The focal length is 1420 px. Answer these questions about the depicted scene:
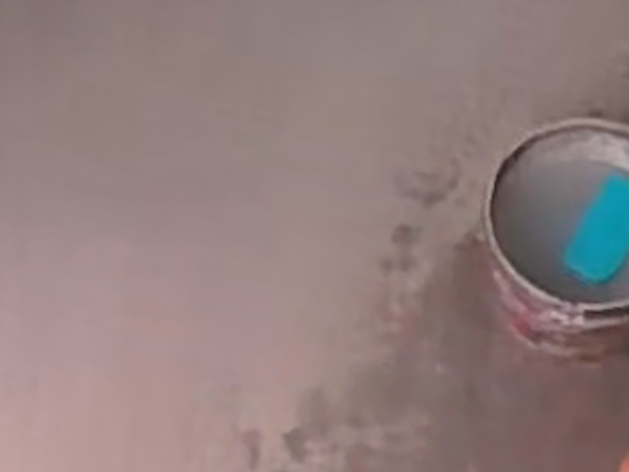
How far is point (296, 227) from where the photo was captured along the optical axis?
1602mm

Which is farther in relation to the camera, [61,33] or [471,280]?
[61,33]

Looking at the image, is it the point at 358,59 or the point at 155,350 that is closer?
the point at 155,350

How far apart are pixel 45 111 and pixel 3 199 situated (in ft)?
0.429

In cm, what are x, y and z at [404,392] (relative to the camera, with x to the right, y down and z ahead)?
(9.7, 16.7, 151.7)

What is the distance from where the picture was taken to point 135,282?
1.572m

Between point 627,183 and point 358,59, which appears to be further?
point 358,59

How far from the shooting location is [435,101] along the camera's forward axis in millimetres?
1675

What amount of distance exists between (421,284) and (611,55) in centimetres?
38.8

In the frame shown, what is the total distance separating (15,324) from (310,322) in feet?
1.044

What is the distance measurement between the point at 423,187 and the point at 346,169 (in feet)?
0.361

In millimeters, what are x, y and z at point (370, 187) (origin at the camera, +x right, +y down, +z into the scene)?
(64, -55, 1618)

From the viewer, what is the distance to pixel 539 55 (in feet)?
5.563

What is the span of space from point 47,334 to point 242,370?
0.215 metres

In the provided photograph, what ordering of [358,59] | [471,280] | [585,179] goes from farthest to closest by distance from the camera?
[358,59]
[471,280]
[585,179]

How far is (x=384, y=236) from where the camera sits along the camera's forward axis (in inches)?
62.57

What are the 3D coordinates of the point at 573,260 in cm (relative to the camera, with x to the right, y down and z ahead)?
(25.6, 2.4, 138.6)

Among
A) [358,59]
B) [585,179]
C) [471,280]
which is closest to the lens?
[585,179]

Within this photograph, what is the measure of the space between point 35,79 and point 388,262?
0.501 m

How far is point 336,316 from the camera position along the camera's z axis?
154.5 centimetres

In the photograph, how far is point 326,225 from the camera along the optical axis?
160.2 centimetres

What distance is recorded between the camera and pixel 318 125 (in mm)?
1690

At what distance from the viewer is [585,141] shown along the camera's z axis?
142.6 centimetres
